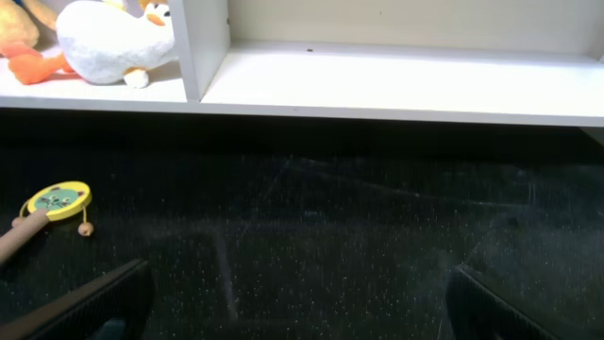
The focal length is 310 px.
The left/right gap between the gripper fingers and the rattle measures 232mm left.
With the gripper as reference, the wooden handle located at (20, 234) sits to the left.
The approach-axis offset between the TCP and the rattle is 169mm.
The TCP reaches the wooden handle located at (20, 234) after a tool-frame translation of 236mm left, 93mm down and 123mm forward.
